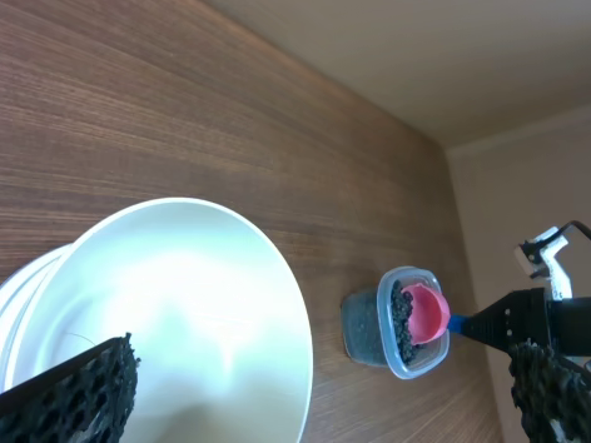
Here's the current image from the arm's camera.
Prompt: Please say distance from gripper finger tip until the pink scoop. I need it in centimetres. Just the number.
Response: 42.8

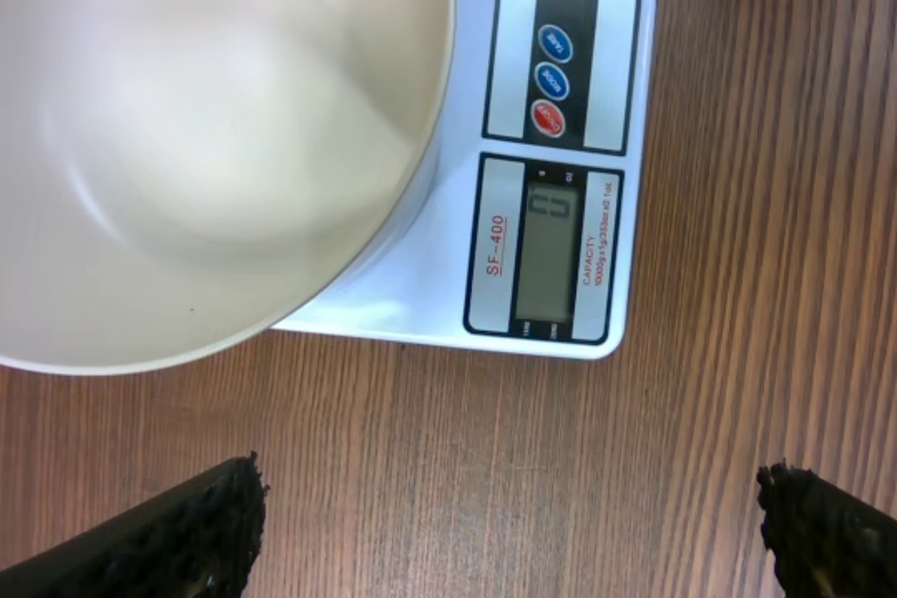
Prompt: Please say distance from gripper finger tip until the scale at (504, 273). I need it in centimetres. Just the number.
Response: 11.6

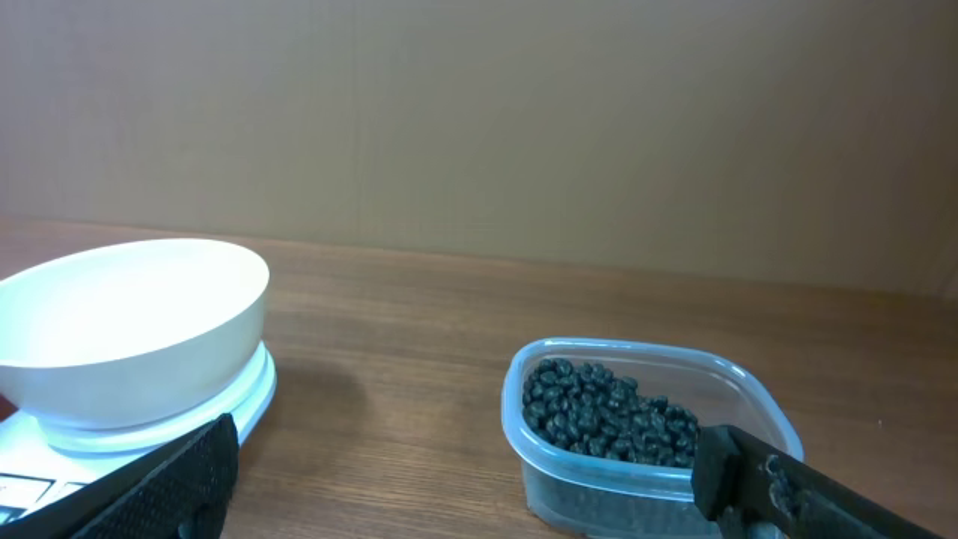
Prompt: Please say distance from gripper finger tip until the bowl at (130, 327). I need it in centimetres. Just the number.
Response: 37.4

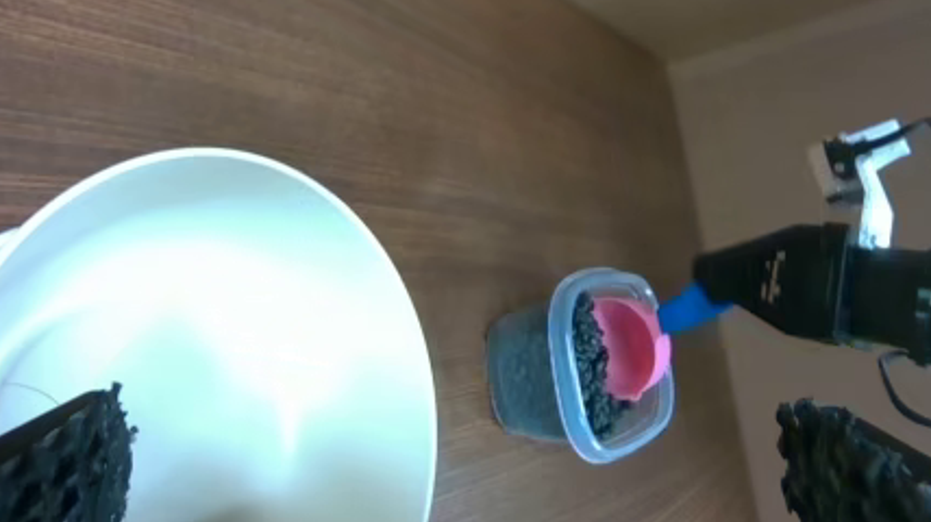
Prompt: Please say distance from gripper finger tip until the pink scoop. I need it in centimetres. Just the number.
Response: 43.5

